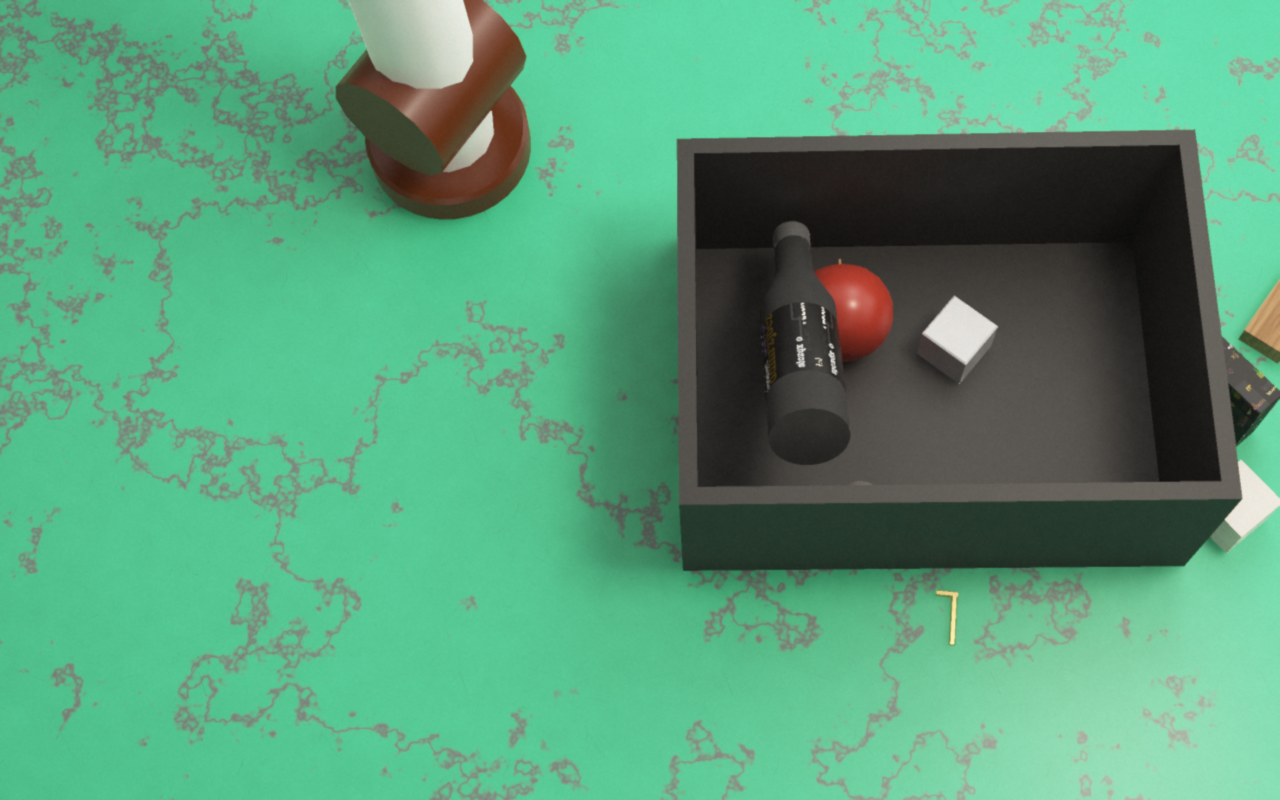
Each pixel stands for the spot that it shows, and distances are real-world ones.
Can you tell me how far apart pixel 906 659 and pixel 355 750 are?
0.44 metres

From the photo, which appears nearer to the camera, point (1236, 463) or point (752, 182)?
point (1236, 463)

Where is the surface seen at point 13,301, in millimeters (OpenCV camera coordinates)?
(-544, -86, 1555)

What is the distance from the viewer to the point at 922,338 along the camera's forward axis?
1468 millimetres

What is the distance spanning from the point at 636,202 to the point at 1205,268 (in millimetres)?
489

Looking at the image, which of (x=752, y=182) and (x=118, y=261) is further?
(x=118, y=261)

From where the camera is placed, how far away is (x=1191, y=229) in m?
1.35

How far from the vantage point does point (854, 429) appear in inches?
58.20

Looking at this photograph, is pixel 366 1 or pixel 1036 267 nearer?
pixel 366 1

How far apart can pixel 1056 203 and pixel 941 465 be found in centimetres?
23.4

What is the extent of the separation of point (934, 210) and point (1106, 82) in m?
0.24

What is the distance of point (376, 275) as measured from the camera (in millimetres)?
1551

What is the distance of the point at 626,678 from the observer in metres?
1.41

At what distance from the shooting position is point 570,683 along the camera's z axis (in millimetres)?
1412

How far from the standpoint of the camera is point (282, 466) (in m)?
1.49

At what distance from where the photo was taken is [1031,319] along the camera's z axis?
4.949 ft

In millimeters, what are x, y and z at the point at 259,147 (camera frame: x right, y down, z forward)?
(-341, -226, 1602)
